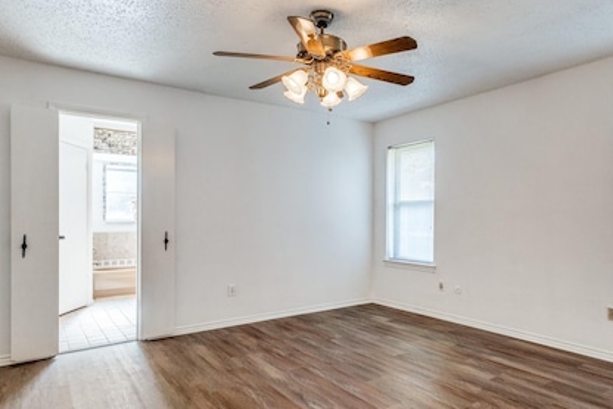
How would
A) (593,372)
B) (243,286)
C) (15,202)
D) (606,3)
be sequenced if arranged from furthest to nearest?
1. (243,286)
2. (15,202)
3. (593,372)
4. (606,3)

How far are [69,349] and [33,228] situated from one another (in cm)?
116

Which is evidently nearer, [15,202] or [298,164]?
[15,202]

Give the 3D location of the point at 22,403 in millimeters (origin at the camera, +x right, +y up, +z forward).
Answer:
(-1850, -1323, 2752)

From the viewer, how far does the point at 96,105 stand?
13.2 ft

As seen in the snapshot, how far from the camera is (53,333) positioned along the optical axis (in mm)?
3672

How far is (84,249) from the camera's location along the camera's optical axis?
5.69 meters

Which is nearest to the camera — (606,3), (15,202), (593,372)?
(606,3)

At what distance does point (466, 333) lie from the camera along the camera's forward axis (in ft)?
13.3

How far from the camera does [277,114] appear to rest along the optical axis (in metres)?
5.00

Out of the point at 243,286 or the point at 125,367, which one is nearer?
the point at 125,367

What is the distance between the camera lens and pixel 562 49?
3.12 meters

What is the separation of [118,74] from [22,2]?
1.28 meters

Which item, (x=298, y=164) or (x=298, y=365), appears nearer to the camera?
(x=298, y=365)

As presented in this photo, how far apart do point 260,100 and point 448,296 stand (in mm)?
3208

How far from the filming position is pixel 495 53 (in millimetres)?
3265

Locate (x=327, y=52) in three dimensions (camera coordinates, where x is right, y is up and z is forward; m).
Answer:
(0.14, 0.92, 2.47)

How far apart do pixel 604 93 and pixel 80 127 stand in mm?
6008

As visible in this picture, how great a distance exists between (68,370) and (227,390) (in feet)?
4.76

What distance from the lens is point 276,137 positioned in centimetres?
498

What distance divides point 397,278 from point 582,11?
3.65 meters

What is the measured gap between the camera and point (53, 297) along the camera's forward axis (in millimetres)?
3704

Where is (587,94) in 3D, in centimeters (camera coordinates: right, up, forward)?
(250, 97, 338)
